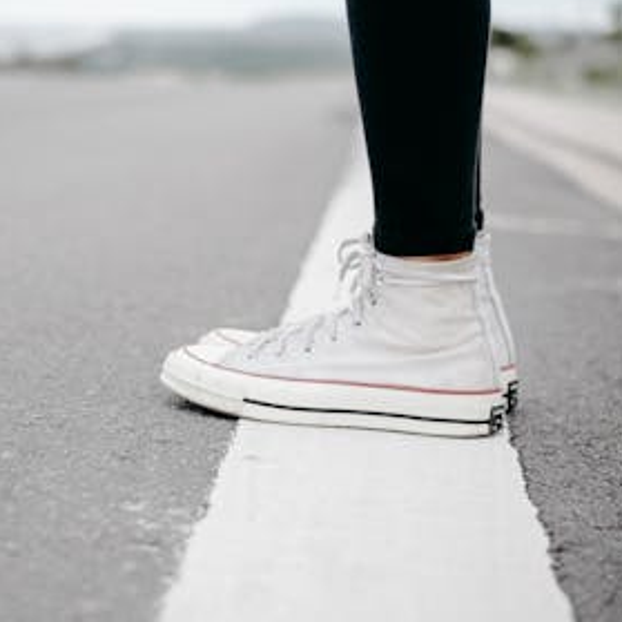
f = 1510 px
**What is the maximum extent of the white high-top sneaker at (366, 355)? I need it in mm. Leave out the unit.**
259

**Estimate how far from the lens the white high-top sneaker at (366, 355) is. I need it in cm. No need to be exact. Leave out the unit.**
122

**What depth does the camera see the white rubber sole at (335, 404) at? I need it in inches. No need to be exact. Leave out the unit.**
47

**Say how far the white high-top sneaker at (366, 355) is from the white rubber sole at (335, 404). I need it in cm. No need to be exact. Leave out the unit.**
5

